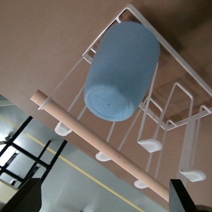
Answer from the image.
Gripper needs to go left or right to reach the light-blue handleless plastic cup @ column 121, row 70?
right
gripper to the pale wooden dowel @ column 102, row 144 move?? left right up down fwd back
(in inches) Roughly is fine. Positive means right and down and forward.
(0, 0, 3)
